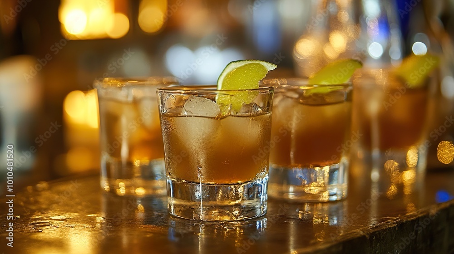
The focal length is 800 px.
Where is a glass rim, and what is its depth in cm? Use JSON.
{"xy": [209, 90], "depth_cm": 58.0}
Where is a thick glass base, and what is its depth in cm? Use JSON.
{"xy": [217, 199], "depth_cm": 54.9}
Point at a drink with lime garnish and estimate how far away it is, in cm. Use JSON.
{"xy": [219, 144], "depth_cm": 55.4}
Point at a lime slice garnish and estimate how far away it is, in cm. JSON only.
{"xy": [241, 81], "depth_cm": 56.4}
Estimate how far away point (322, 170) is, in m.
0.609
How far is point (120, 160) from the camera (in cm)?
65.1
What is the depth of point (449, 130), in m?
0.760
